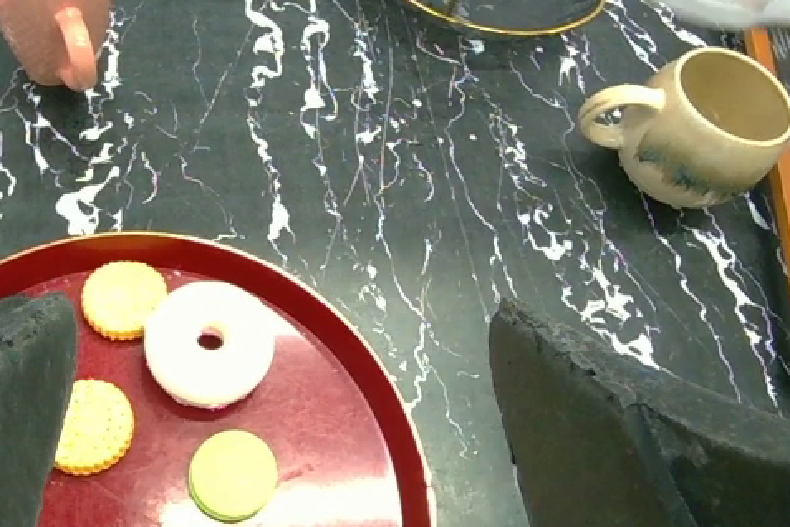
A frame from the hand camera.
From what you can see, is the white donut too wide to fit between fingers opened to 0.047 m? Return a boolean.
True
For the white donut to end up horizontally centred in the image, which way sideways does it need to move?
Right.
